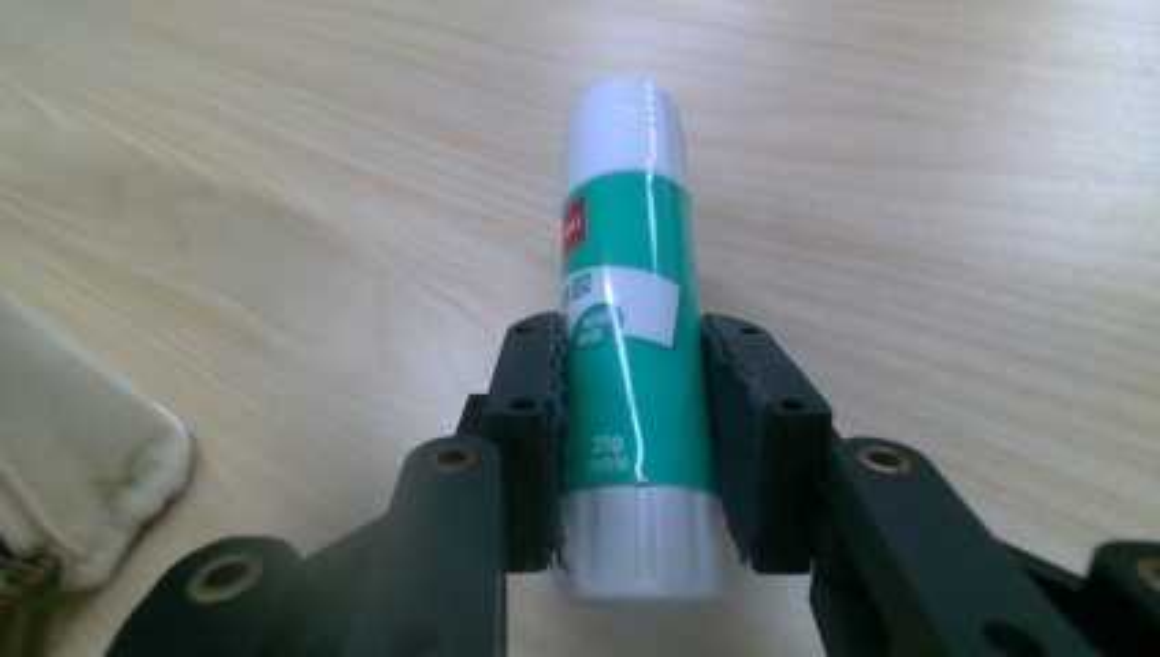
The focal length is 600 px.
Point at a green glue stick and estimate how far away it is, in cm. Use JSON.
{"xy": [638, 499], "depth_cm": 8.4}
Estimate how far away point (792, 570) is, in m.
0.080
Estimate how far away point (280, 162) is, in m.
0.215
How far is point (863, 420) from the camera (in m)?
0.129
